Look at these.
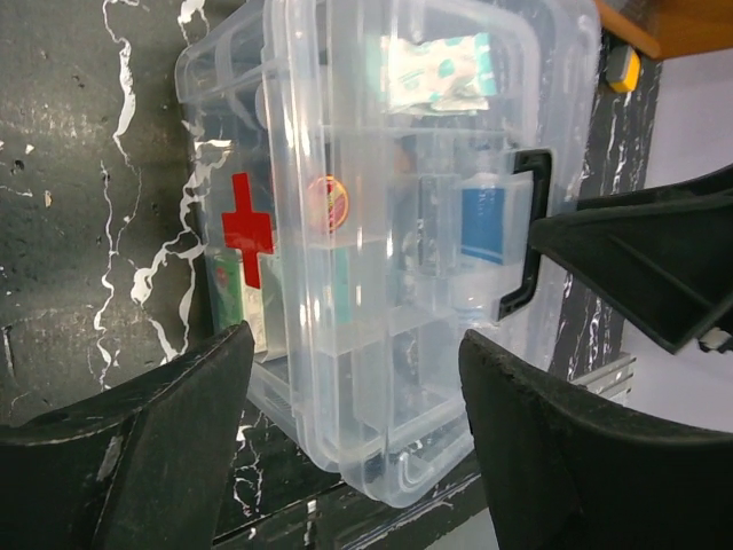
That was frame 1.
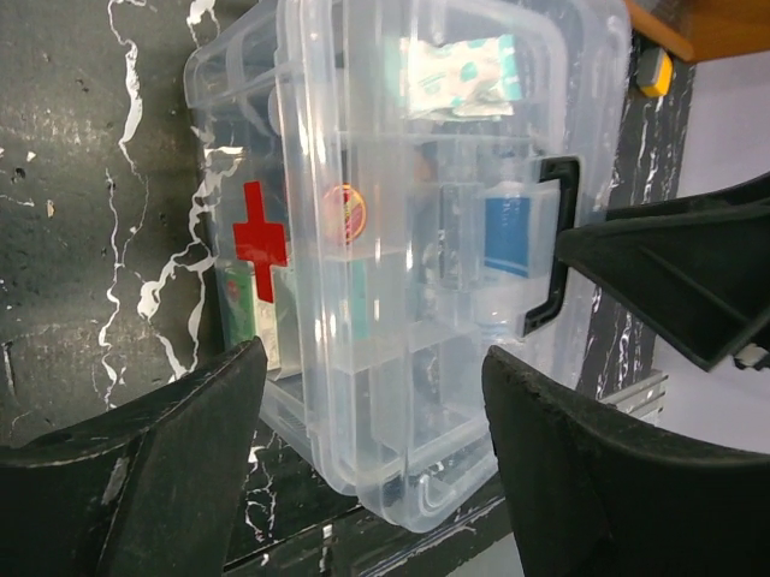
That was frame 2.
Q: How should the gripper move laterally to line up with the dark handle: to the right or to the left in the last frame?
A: right
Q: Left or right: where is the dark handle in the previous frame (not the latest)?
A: right
